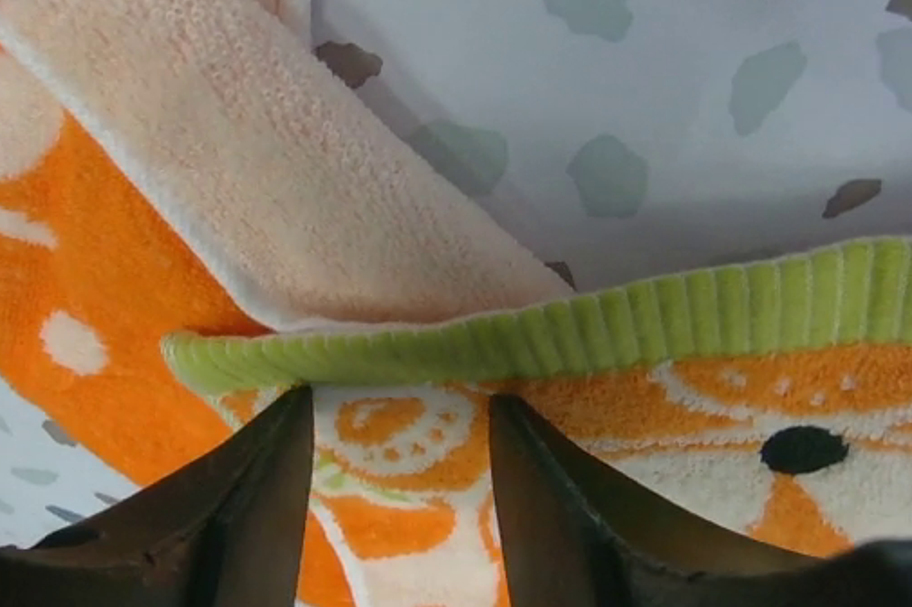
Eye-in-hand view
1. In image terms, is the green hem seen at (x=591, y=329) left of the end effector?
no
